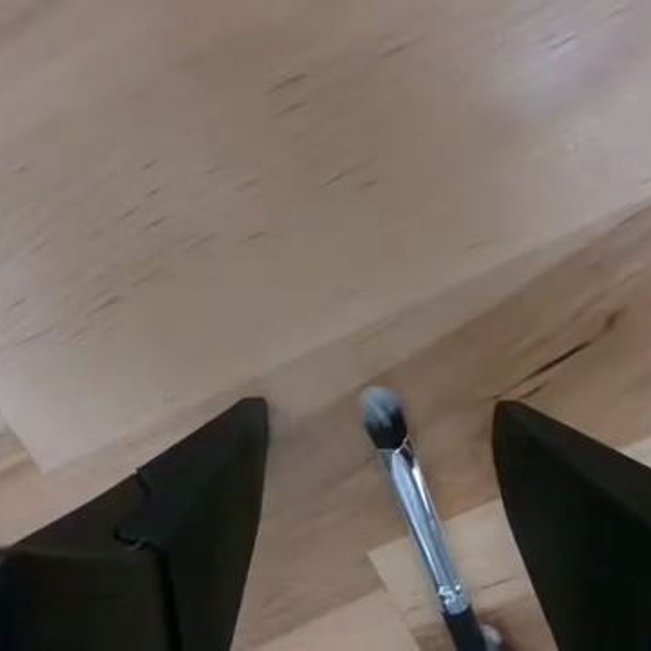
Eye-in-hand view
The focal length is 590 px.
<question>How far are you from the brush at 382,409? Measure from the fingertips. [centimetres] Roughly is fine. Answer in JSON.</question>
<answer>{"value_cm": 1}</answer>
